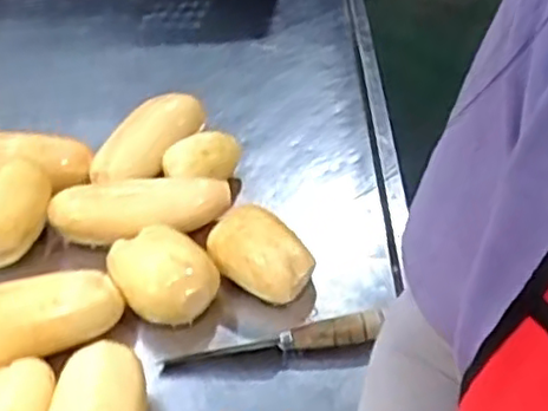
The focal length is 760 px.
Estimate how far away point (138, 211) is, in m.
0.756
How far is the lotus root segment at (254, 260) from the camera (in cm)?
74.1
